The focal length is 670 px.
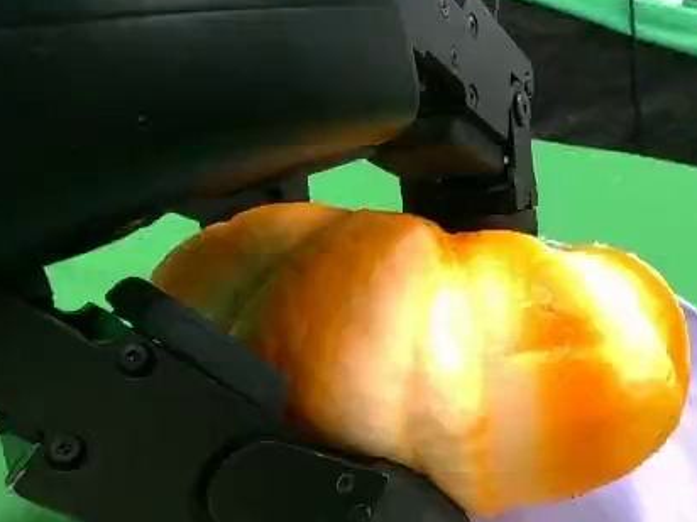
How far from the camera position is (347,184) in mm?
358

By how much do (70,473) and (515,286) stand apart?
2.79 inches

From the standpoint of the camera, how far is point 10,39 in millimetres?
60

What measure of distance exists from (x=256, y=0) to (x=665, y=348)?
0.301ft

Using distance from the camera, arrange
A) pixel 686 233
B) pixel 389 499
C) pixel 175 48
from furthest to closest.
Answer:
1. pixel 686 233
2. pixel 389 499
3. pixel 175 48

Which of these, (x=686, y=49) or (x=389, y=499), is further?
(x=686, y=49)

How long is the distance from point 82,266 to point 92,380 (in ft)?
0.609

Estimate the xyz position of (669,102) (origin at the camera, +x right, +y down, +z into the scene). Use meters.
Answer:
(0.455, -0.228, 0.914)

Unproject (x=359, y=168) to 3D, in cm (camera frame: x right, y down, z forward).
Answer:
(0.7, -5.2, 38.3)

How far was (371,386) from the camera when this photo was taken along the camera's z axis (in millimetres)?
100

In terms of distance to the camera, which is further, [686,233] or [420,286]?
[686,233]

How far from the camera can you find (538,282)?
0.365 ft

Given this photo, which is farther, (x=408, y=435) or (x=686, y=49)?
(x=686, y=49)

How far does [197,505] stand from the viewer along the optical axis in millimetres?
88

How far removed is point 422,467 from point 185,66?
2.75 inches

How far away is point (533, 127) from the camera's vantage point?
37.25 inches

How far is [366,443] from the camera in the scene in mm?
101

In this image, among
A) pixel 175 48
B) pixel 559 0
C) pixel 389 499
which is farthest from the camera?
pixel 559 0

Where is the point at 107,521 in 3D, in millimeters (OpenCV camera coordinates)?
(-29, 32, 83)

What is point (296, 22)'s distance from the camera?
0.074 metres

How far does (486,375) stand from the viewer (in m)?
0.106

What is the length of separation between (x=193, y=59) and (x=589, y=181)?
39.6 centimetres
